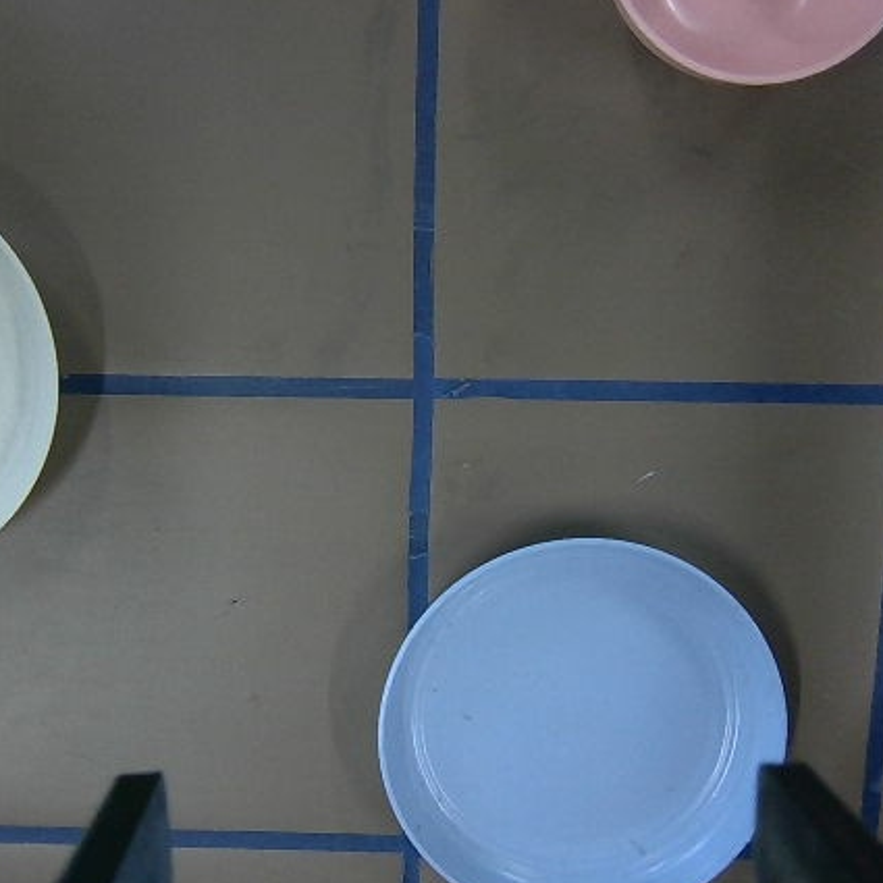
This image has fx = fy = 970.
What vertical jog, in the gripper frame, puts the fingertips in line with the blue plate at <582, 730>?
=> Down by 12.6 cm
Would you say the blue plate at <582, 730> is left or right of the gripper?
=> Right
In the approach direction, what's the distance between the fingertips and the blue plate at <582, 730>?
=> 32.2 cm
